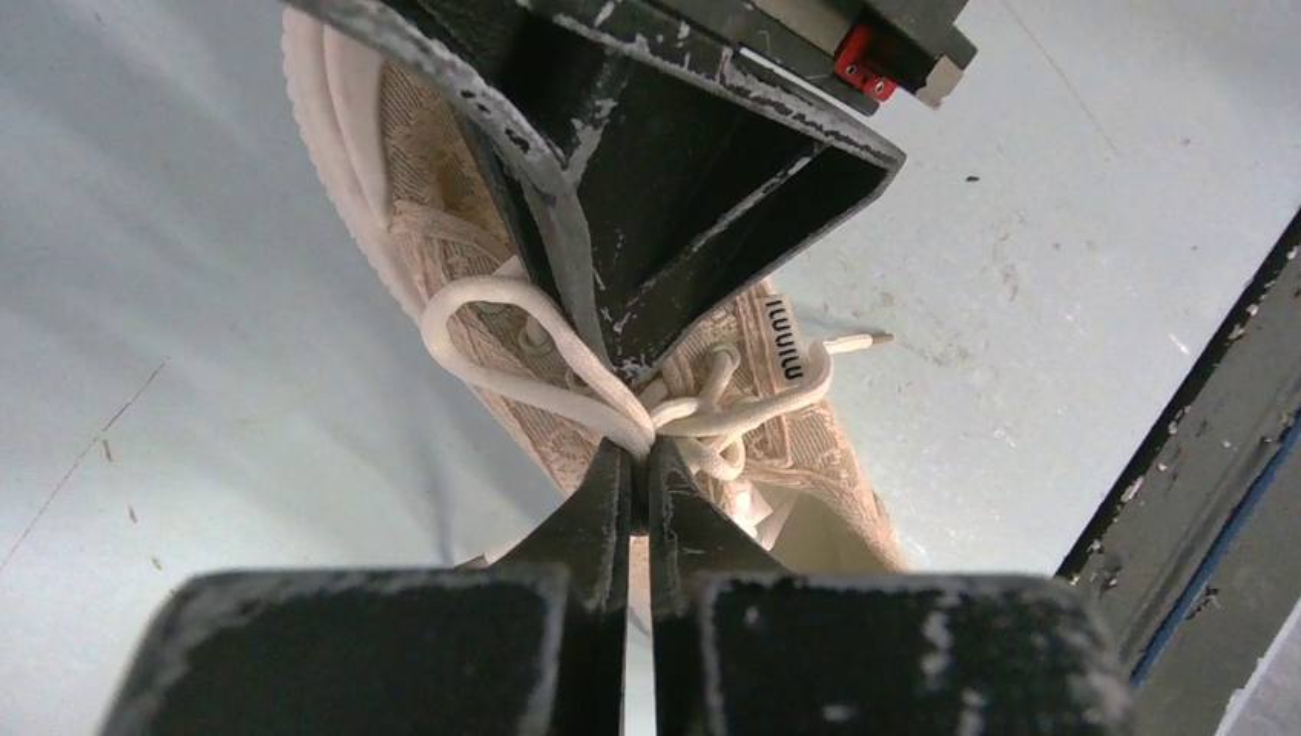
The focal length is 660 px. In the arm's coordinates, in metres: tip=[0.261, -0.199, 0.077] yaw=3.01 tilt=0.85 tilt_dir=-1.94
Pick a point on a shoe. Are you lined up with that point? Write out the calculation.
Shoe: at (734, 394)
Going straight down, the gripper lands at: (592, 409)
Gap right in the image ≈ 0.025 m
Gap up in the image ≈ 0.011 m
Image right, in the arm's axes = (cos(yaw), sin(yaw)) = (cos(3.01), sin(3.01)) = (-0.991, 0.131)
Image up, in the arm's axes = (-sin(yaw), cos(yaw)) = (-0.131, -0.991)
Move = gap right × image right + gap up × image up = 0.025 × (-0.991, 0.131) + 0.011 × (-0.131, -0.991) = (-0.026, -0.008) m
Goal = tip + move = (0.261, -0.199) + (-0.026, -0.008) = (0.235, -0.207) m
Length of the move = √((-0.026)² + (-0.008)²) = 0.027 m
Lined up (within 0.02 m)? 0.027 ≥ 0.02, so no
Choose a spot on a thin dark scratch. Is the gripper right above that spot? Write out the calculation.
Thin dark scratch: at (1054, 60)
Going straight down, the gripper lands at: (592, 409)
Gap right in the image ≈ 0.184 m
Gap up in the image ≈ 0.131 m
Image right, in the arm's axes = (cos(yaw), sin(yaw)) = (cos(3.01), sin(3.01)) = (-0.991, 0.131)
Image up, in the arm's axes = (-sin(yaw), cos(yaw)) = (-0.131, -0.991)
Move = gap right × image right + gap up × image up = 0.184 × (-0.991, 0.131) + 0.131 × (-0.131, -0.991) = (-0.200, -0.106) m
Goal = tip + move = (0.261, -0.199) + (-0.200, -0.106) = (0.061, -0.305) m
Length of the move = √((-0.200)² + (-0.106)²) = 0.226 m
Lined up (within 0.02 m)? 0.226 ≥ 0.02, so no
